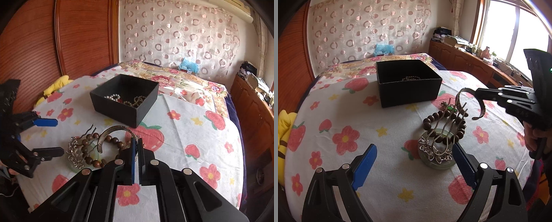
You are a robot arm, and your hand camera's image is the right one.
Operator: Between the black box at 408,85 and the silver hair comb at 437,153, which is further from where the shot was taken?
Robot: the black box
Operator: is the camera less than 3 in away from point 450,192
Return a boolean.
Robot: false
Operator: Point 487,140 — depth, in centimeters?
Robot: 17.9 cm
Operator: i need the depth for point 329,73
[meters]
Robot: 0.771 m
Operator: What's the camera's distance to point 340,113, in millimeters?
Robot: 182 mm
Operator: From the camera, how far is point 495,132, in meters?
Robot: 0.197 m
